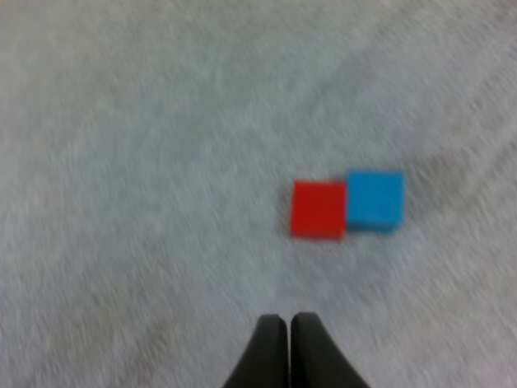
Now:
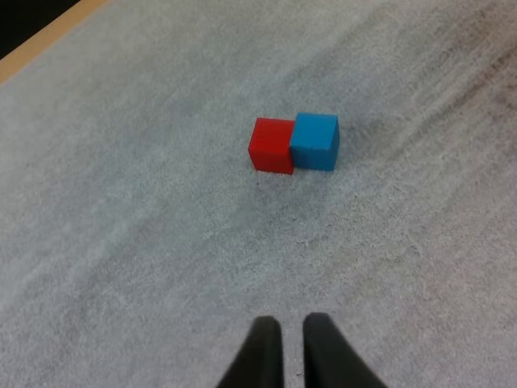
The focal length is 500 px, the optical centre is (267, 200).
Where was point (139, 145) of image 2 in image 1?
[123, 211]
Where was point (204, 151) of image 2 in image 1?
[216, 215]
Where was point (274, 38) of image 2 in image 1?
[279, 36]
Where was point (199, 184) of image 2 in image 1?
[219, 265]
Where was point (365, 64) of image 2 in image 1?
[408, 72]
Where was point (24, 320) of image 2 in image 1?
out of view
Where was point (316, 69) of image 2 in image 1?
[344, 82]
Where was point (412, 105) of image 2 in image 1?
[478, 131]
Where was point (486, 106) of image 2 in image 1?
out of view
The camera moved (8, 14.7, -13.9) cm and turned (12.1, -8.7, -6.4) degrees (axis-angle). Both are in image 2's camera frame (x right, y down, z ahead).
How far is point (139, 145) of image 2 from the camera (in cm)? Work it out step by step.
Match in image 1: (123, 211)
Lens distortion: small
With the camera's turn undone = (123, 211) rotated by (-12.1, 8.7, 6.4) degrees = (194, 305)
Shift in y = 305 - 145 = 160 px
Pixels from centre = 305 - 200 = 105 px
Depth = (focal length * move down - pixels from centre * move ahead) / shift = (500 * 14.7 - 105 * (-13.9)) / 160 = (7350 - (-1459.5)) / 160 = 8809.5 / 160 = 55.1 cm
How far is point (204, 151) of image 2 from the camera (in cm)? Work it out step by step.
Match in image 1: (216, 215)
Lens distortion: small
With the camera's turn undone = (216, 215) rotated by (-12.1, 8.7, 6.4) degrees = (284, 321)
Shift in y = 321 - 151 = 170 px
Pixels from centre = 321 - 200 = 121 px
Depth = (focal length * move down - pixels from centre * move ahead) / shift = (500 * 14.7 - 121 * (-13.9)) / 170 = (7350 - (-1681.9)) / 170 = 9031.9 / 170 = 53.1 cm
